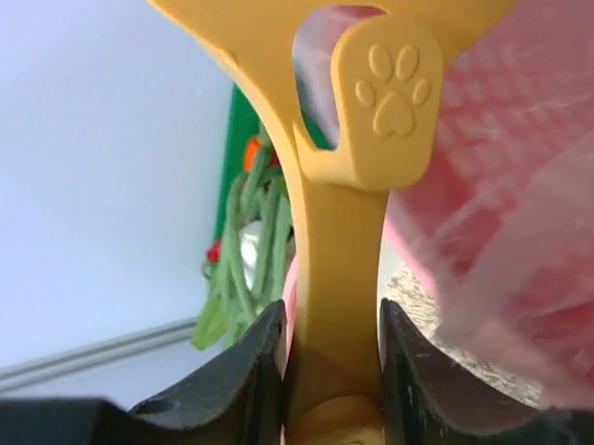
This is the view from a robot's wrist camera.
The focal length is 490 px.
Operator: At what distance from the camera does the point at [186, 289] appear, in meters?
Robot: It's roughly 0.833 m from the lens.
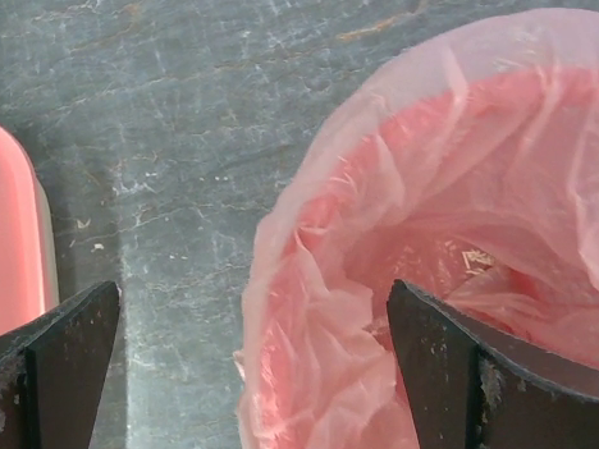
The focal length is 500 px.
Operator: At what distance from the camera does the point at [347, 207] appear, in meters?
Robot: It's roughly 0.224 m from the lens.
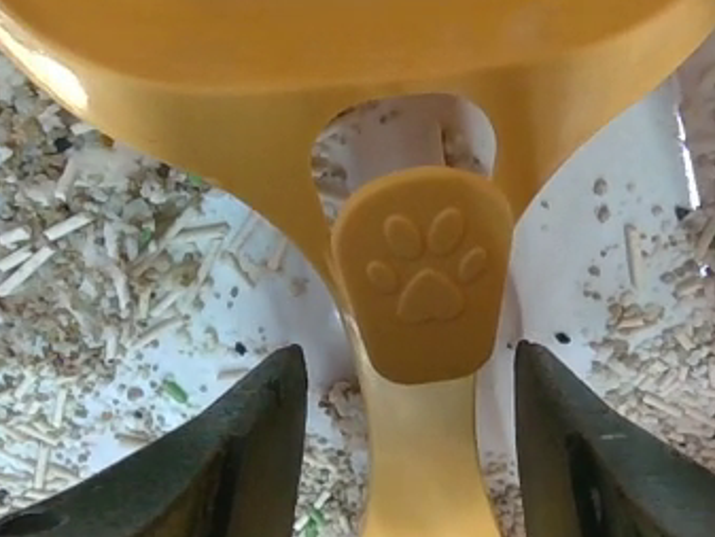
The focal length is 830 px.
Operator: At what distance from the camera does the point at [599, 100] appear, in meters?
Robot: It's roughly 0.099 m from the lens.
